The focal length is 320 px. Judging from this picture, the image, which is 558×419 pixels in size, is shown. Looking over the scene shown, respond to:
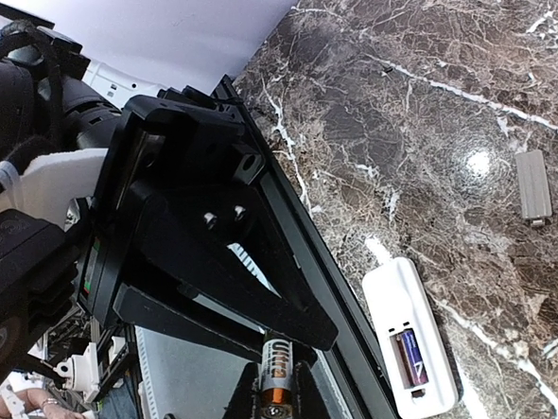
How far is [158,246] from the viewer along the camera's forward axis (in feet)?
0.323

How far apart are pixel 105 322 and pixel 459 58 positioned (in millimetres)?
350

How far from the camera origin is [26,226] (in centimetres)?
6.4

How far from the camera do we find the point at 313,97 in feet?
1.335

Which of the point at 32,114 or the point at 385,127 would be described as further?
the point at 385,127

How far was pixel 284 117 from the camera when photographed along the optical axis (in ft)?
1.454

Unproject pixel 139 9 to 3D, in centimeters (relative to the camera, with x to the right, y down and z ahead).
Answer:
(-25.3, -36.5, 47.7)

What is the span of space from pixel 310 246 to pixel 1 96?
30.5cm

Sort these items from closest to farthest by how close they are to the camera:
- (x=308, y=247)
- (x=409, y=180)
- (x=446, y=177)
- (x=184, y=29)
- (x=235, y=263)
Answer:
(x=235, y=263) → (x=446, y=177) → (x=409, y=180) → (x=308, y=247) → (x=184, y=29)

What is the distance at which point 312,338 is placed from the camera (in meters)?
0.106

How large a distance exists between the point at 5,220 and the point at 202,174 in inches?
3.01

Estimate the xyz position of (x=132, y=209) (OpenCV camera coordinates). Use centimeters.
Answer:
(-4.7, 0.0, 9.8)

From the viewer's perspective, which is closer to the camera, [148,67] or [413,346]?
[413,346]

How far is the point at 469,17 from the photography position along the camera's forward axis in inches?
10.19

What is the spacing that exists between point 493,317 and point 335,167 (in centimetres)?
22.1

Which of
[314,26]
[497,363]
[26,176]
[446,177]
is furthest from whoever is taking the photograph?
[314,26]

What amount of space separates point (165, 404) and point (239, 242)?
50.1 cm

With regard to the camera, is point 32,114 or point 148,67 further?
point 148,67

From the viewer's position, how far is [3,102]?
9.7cm

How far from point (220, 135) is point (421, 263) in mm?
204

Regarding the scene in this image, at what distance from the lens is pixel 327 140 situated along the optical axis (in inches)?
14.50

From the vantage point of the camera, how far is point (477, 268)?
21.4 cm

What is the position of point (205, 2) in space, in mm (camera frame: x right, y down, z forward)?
(-134, -381, 502)
